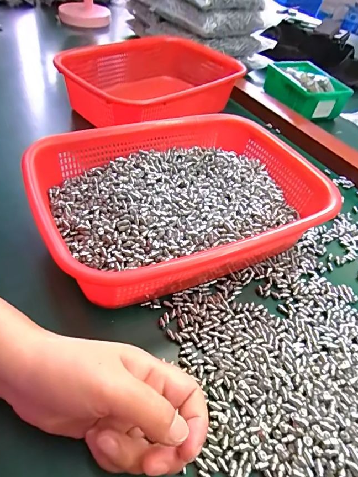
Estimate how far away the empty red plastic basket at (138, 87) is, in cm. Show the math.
Edges: (66, 89), (245, 67)
Physical size ≈ 30.5 cm
Size in pixels = √((245 - 66)² + (89 - 67)²) = 180 px
Focal length ≈ 320 px
Depth = focal length · physical size / size in pixels = 320 · 30.5 / 180 = 54.2 cm
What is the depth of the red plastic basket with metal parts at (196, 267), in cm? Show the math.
Edges: (50, 255), (326, 175)
Physical size ≈ 30.7 cm
Size in pixels = √((326 - 50)² + (255 - 175)²) = 287 px
Depth = focal length · physical size / size in pixels = 320 · 30.7 / 287 = 34.2 cm
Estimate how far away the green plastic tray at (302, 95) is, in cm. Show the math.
Edges: (268, 65), (341, 111)
Physical size ≈ 16.9 cm
Size in pixels = √((341 - 268)² + (111 - 65)²) = 86 px
Depth = focal length · physical size / size in pixels = 320 · 16.9 / 86 = 62.9 cm
